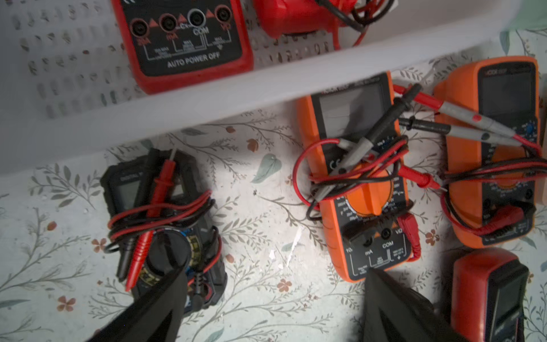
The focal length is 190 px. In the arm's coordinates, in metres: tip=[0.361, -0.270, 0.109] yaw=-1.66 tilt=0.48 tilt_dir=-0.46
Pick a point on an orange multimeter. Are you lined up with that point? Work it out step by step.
Orange multimeter: pixel (357, 177)
Going straight down, the gripper lands at: (255, 223)
Error right in the image ≈ 0.074 m
Error up in the image ≈ 0.045 m
Image right, in the arm's axes = (cos(yaw), sin(yaw)) = (cos(-1.66), sin(-1.66)) = (-0.089, -0.996)
Image up, in the arm's axes = (-sin(yaw), cos(yaw)) = (0.996, -0.089)
Move = error right · image right + error up · image up = 0.074 · (-0.089, -0.996) + 0.045 · (0.996, -0.089) = (0.038, -0.078) m
Goal = tip + move = (0.361, -0.270) + (0.038, -0.078) = (0.399, -0.348) m
Distance to move = √(0.038² + (-0.078)²) = 0.087 m
Lined up (within 0.02 m)? 0.087 ≥ 0.02, so no
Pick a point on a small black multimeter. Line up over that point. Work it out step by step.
Small black multimeter: pixel (165, 219)
Going straight down, the gripper lands at: (255, 223)
Error right in the image ≈ -0.066 m
Error up in the image ≈ 0.019 m
Image right, in the arm's axes = (cos(yaw), sin(yaw)) = (cos(-1.66), sin(-1.66)) = (-0.089, -0.996)
Image up, in the arm's axes = (-sin(yaw), cos(yaw)) = (0.996, -0.089)
Move = error right · image right + error up · image up = -0.066 · (-0.089, -0.996) + 0.019 · (0.996, -0.089) = (0.025, 0.064) m
Goal = tip + move = (0.361, -0.270) + (0.025, 0.064) = (0.386, -0.206) m
Distance to move = √(0.025² + 0.064²) = 0.069 m
Lined up before moving (within 0.02 m)? 0.069 ≥ 0.02, so no
